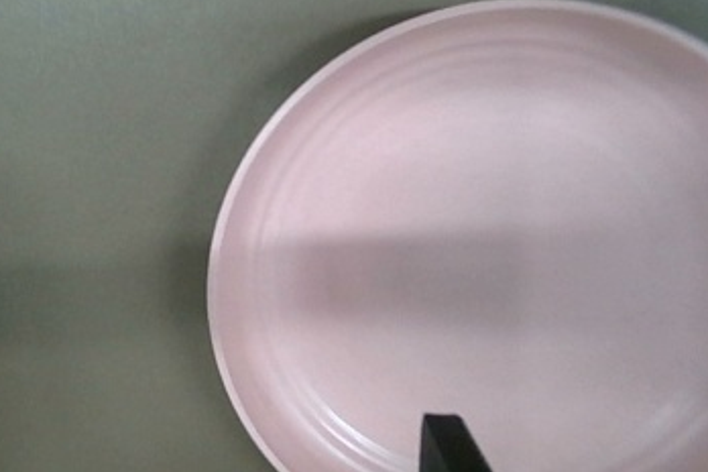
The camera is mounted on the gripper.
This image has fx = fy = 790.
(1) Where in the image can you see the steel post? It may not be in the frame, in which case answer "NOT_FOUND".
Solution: NOT_FOUND
(2) Point to the pink plate, then give the depth in centimeters. It may not be in the frame, in which case answer "NOT_FOUND".
Solution: (527, 271), 28 cm
